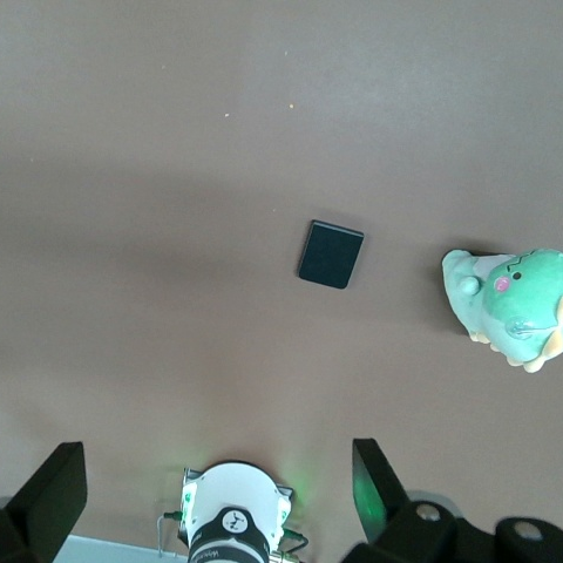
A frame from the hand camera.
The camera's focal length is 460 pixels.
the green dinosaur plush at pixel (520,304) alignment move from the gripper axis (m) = right 0.29, up 0.00
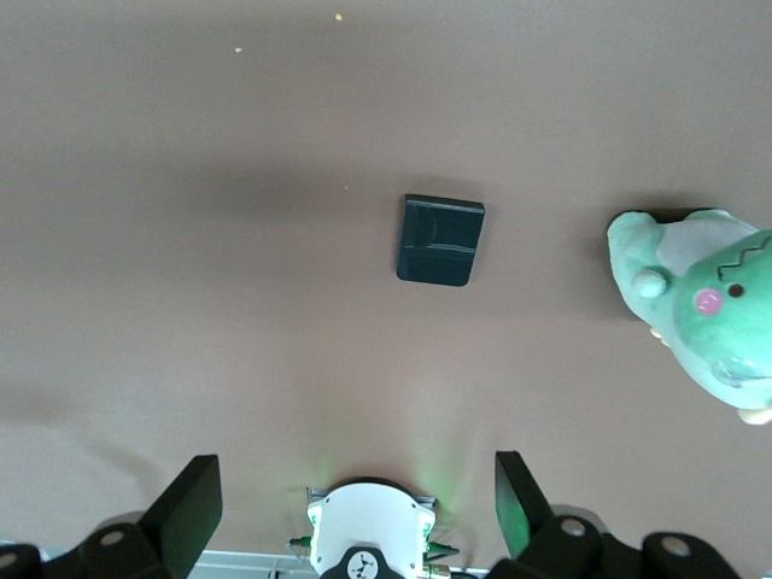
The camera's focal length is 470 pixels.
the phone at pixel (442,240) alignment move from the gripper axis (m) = right 0.06, up 0.07
